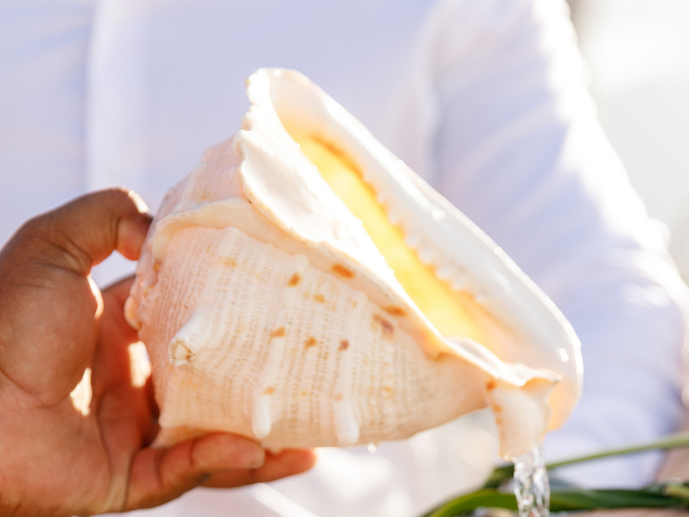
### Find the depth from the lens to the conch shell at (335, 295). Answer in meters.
It's 0.700 meters away.

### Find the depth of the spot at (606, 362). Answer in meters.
It's 0.960 meters away.

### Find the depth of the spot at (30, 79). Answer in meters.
It's 0.891 meters away.

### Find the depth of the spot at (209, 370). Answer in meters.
It's 0.705 meters away.

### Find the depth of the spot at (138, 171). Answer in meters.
It's 0.912 meters away.

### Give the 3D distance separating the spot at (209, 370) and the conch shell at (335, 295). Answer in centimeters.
About 6.4 centimeters, straight-line.

